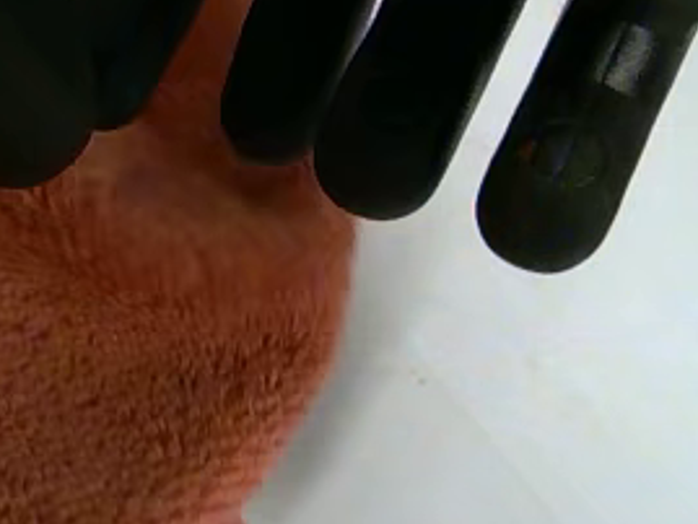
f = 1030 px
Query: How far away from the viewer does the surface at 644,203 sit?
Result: 293 mm
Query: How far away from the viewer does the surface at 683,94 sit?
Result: 348 mm
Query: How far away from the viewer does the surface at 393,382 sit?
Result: 198 mm
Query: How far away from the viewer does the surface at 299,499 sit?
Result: 171 mm
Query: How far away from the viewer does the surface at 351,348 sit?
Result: 196 mm
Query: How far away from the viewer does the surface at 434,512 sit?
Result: 188 mm
